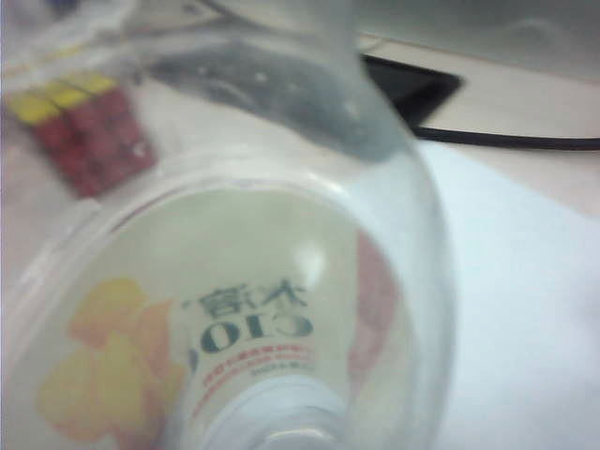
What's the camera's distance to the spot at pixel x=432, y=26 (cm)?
Close to 35.0 centimetres.

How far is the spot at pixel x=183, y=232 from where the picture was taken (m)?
Somewhere near 0.241 metres.

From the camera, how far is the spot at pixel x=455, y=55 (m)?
It's 0.348 metres away.

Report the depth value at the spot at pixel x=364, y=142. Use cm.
27.5 centimetres from the camera.

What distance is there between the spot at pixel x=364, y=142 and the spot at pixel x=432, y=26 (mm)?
Best guess: 148 millimetres.

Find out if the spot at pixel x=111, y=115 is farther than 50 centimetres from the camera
No

